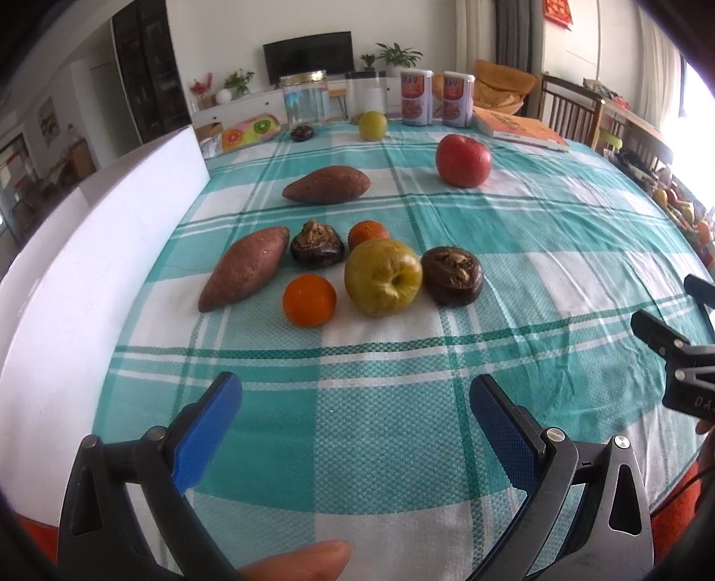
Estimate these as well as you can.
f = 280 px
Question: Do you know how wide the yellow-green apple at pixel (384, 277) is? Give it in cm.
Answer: approximately 4.7 centimetres

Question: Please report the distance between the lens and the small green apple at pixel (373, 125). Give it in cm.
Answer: approximately 37.5 centimetres

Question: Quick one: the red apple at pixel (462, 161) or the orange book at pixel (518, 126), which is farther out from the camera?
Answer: the orange book

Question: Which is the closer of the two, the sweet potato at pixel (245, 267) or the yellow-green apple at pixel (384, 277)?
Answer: the yellow-green apple

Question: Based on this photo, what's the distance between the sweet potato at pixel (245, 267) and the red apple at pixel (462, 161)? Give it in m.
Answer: approximately 0.239 metres

